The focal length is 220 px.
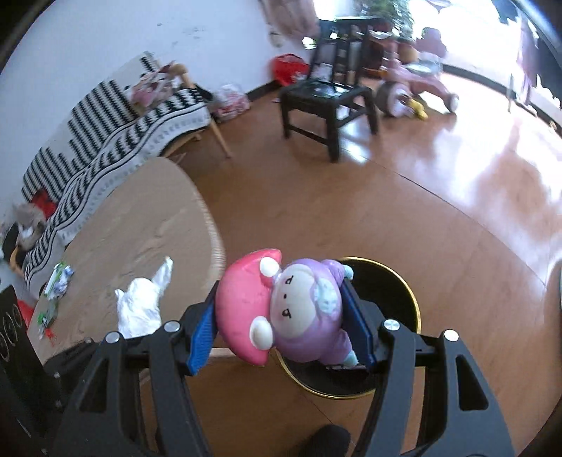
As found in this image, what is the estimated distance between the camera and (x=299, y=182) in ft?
2.99

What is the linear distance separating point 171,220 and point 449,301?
0.71 meters

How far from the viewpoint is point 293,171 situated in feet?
3.18

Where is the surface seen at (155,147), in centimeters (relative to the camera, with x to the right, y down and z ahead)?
(-60.4, -39.6, 84.3)

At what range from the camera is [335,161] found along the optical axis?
3.039 ft

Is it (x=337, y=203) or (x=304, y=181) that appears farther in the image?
(x=304, y=181)

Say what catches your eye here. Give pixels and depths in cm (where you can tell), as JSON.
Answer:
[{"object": "striped sofa", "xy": [116, 130], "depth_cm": 99.9}, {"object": "red bag", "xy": [290, 69], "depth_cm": 159.1}, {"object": "black chair", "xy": [327, 102], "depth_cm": 74.9}, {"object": "pink tricycle", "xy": [415, 84]}, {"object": "wooden table", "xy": [158, 218], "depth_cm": 30.1}, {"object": "tissue", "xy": [141, 306], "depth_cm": 13.1}]

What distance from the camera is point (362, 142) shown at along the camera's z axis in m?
0.97

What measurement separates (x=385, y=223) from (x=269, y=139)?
86.3 cm

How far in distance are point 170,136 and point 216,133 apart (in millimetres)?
307

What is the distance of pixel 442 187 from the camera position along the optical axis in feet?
2.23

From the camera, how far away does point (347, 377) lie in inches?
15.23

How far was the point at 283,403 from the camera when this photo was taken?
445 mm

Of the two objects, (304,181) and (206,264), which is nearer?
(206,264)

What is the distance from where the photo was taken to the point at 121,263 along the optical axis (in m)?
0.27

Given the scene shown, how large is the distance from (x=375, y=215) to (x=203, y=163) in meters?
1.11

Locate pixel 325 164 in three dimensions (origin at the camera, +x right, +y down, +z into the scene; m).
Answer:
(0.200, -0.297, 0.934)

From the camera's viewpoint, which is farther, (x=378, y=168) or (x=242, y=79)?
(x=242, y=79)
